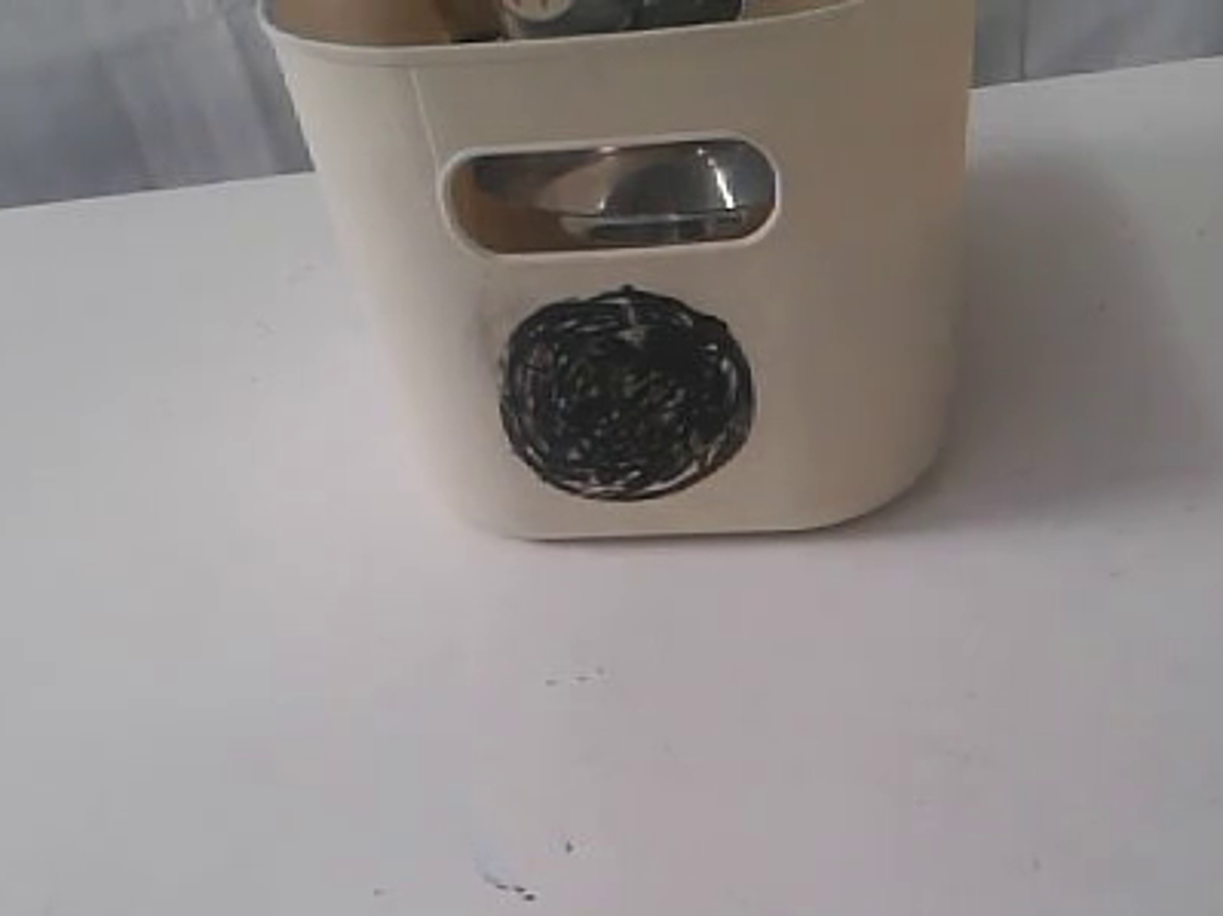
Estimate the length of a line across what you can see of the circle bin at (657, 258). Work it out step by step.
Actual size ≈ 15.4 cm
Opposite edges: (357, 269), (957, 269)
Apparent size = 957 - 357 = 600 px
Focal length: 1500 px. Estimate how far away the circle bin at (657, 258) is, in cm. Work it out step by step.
Distance = focal length * actual size / apparent size = 1500 * 15.4 / 600 = 38.5 cm
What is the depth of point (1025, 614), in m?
0.388
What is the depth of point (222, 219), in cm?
65.7
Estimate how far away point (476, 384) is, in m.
0.395
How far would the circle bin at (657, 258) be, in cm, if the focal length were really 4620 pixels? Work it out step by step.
Distance = focal length * actual size / apparent size = 4620 * 15.4 / 600 = 118.6 cm
